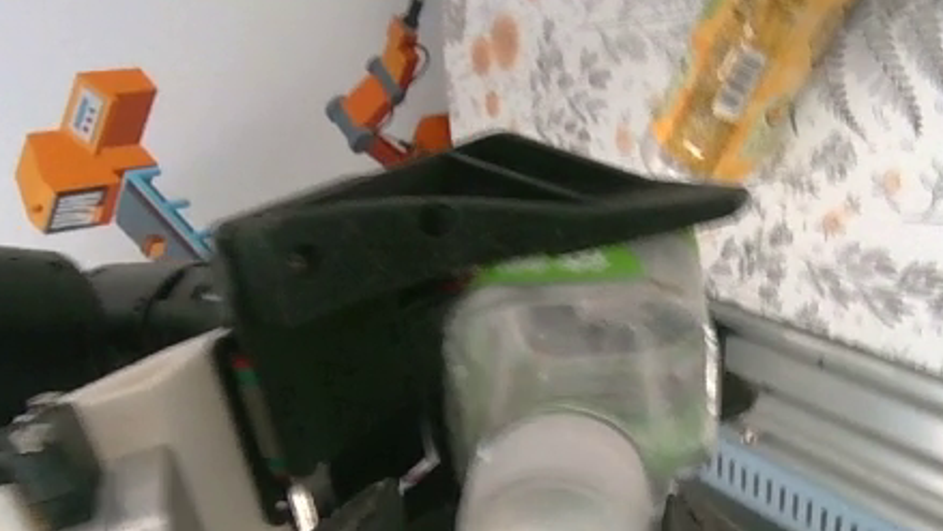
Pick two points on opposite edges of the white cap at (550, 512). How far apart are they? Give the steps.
Physical size ≈ 3.2 cm
Endpoints: (463, 498), (649, 529)
Size in pixels = √((649 - 463)² + (529 - 498)²) = 189 px
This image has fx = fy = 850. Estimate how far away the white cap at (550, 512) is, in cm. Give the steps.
Distance = focal length × physical size / size in pixels = 850 × 3.2 / 189 = 14.4 cm
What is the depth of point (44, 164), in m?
0.65
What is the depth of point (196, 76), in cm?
69.1
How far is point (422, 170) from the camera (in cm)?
21.3
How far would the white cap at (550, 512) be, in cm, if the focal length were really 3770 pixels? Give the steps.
Distance = focal length × physical size / size in pixels = 3770 × 3.2 / 189 = 63.8 cm
